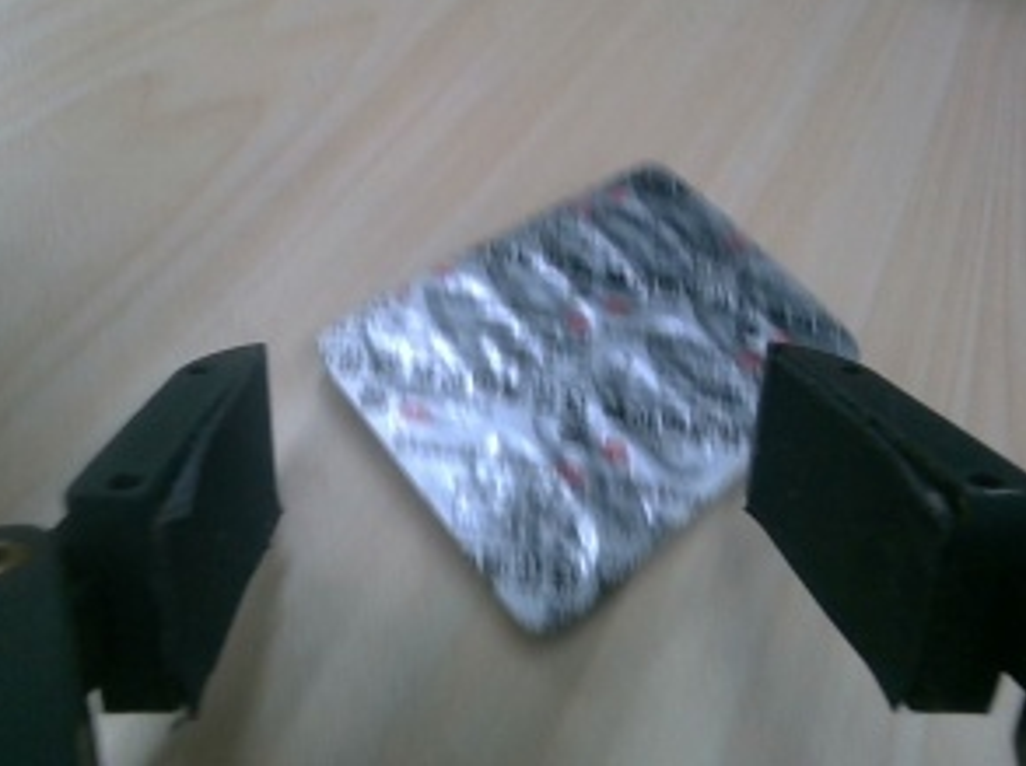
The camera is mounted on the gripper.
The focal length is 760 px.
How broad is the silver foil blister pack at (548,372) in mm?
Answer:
roughly 57 mm
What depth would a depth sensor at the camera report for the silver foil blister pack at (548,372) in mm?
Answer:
That's 125 mm.
